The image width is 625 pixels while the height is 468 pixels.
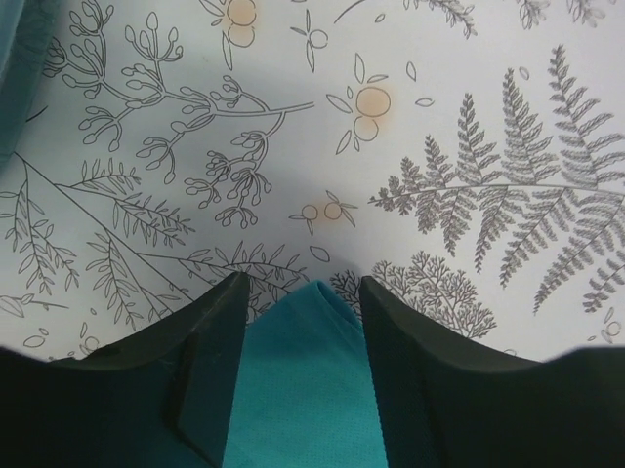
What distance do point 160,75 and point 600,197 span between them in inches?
6.89

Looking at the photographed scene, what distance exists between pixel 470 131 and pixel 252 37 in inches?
3.47

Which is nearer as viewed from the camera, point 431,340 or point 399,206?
point 431,340

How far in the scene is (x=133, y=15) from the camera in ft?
0.45

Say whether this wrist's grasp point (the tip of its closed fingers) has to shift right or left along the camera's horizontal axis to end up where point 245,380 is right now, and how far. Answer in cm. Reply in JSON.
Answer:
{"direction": "left", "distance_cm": 2.3}

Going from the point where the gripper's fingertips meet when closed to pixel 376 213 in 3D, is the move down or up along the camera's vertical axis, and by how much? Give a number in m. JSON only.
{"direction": "up", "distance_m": 0.027}

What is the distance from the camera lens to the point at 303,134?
0.14 metres

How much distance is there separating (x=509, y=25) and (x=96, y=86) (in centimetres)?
15.3

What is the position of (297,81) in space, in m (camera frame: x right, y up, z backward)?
(-0.003, 0.058, -0.141)

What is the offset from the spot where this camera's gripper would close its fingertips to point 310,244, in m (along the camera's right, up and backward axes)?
(0.003, 0.015, -0.001)

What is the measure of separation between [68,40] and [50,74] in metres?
0.01

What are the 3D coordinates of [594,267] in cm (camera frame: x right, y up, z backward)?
(11.7, -1.2, -15.3)

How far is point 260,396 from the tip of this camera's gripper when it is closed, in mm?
52

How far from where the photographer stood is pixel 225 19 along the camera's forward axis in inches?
5.40

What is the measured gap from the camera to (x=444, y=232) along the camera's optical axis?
0.493ft

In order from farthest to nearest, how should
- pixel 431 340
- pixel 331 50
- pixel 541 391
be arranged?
pixel 331 50, pixel 431 340, pixel 541 391

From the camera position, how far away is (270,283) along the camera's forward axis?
153 mm

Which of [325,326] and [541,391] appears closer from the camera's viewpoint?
[541,391]

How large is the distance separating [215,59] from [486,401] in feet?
0.45

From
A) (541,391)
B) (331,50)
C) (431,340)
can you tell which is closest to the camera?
(541,391)

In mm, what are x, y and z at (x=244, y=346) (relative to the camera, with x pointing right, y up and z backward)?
(-24, -44, -155)

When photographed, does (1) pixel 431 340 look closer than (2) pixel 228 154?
Yes

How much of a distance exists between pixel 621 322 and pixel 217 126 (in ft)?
0.60

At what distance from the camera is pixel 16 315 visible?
6.03 inches

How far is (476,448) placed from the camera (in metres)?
0.05

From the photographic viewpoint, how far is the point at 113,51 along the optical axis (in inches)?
5.44

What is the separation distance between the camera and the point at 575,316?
0.514 feet
